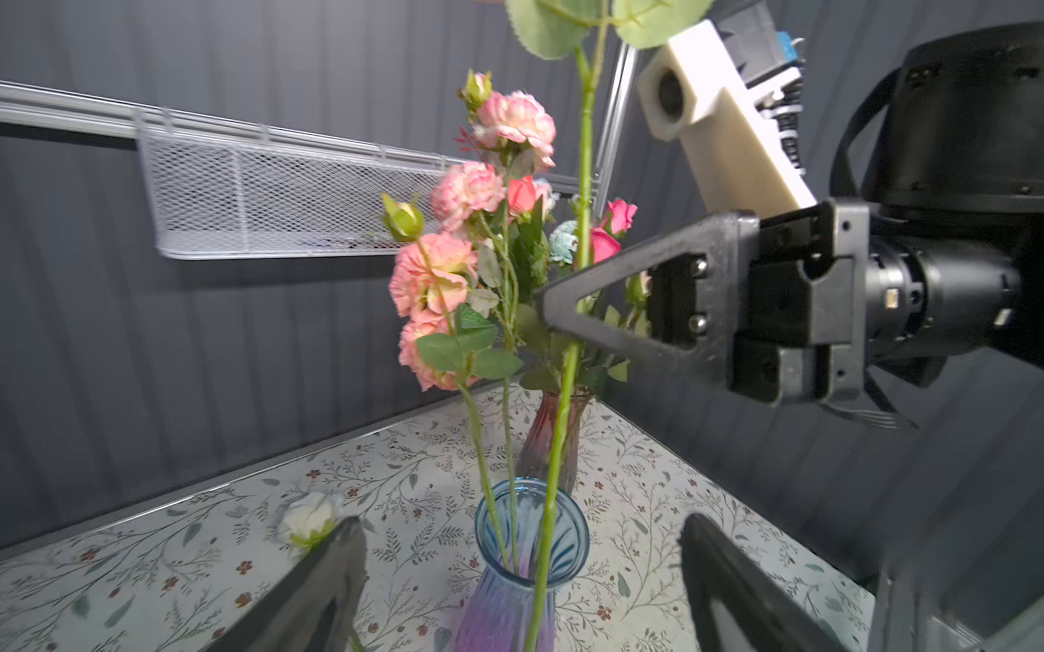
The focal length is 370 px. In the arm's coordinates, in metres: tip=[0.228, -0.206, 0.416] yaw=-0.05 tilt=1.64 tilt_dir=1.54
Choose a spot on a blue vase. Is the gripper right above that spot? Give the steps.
Blue vase: at (495, 626)
Where the gripper would land: below the image
Error right in the image ≈ 0.017 m
Error up in the image ≈ 0.138 m
Image right, in the arm's axes = (cos(yaw), sin(yaw)) = (cos(-0.05), sin(-0.05)) = (0.999, -0.050)
Image up, in the arm's axes = (-sin(yaw), cos(yaw)) = (0.050, 0.999)
Move = error right * image right + error up * image up = 0.017 * (0.999, -0.050) + 0.138 * (0.050, 0.999) = (0.024, 0.137) m
Goal = tip + move = (0.228, -0.206) + (0.024, 0.137) = (0.252, -0.069) m
Distance to move = sqrt(0.024^2 + 0.137^2) = 0.139 m
Lined up (within 0.02 m)? 0.139 >= 0.02, so no
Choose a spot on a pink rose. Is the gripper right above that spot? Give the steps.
Pink rose: at (469, 191)
Where the gripper would land: below the image
Error right in the image ≈ -0.051 m
Error up in the image ≈ 0.252 m
Image right, in the arm's axes = (cos(yaw), sin(yaw)) = (cos(-0.05), sin(-0.05)) = (0.999, -0.050)
Image up, in the arm's axes = (-sin(yaw), cos(yaw)) = (0.050, 0.999)
Move = error right * image right + error up * image up = -0.051 * (0.999, -0.050) + 0.252 * (0.050, 0.999) = (-0.038, 0.254) m
Goal = tip + move = (0.228, -0.206) + (-0.038, 0.254) = (0.190, 0.048) m
Distance to move = sqrt((-0.038)^2 + 0.254^2) = 0.257 m
Lined up (within 0.02 m)? 0.257 >= 0.02, so no
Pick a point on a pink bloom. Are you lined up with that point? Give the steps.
Pink bloom: at (513, 116)
Where the gripper would land: below the image
Error right in the image ≈ -0.023 m
Error up in the image ≈ 0.277 m
Image right, in the arm's axes = (cos(yaw), sin(yaw)) = (cos(-0.05), sin(-0.05)) = (0.999, -0.050)
Image up, in the arm's axes = (-sin(yaw), cos(yaw)) = (0.050, 0.999)
Move = error right * image right + error up * image up = -0.023 * (0.999, -0.050) + 0.277 * (0.050, 0.999) = (-0.009, 0.278) m
Goal = tip + move = (0.228, -0.206) + (-0.009, 0.278) = (0.219, 0.072) m
Distance to move = sqrt((-0.009)^2 + 0.278^2) = 0.278 m
Lined up (within 0.02 m)? 0.278 >= 0.02, so no
